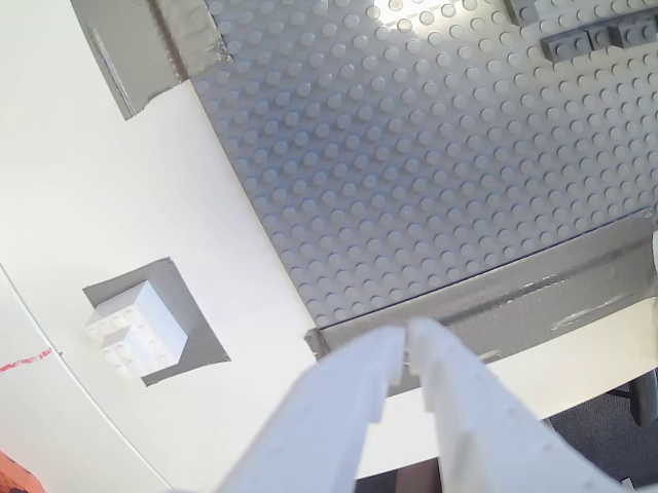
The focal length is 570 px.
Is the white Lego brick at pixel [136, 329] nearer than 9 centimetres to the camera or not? No.
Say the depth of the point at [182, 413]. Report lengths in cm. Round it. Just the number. 25
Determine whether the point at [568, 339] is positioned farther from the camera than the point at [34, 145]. Yes.
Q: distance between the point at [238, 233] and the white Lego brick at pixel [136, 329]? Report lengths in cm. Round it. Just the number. 6
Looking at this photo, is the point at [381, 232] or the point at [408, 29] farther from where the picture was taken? point at [381, 232]
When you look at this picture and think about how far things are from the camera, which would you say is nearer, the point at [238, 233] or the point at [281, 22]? point at [281, 22]
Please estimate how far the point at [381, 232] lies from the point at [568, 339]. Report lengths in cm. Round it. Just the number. 10
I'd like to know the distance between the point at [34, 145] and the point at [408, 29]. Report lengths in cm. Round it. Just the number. 16
